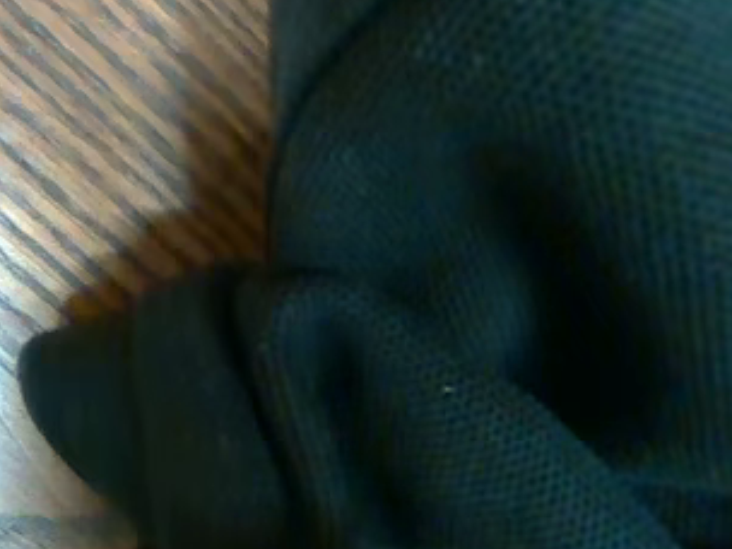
The depth at point 665,323 is 7.2 cm.
The depth at point 164,201 is 8.6 cm.
The depth at point 627,451 is 7.8 cm.
The depth at point 706,56 is 6.8 cm.
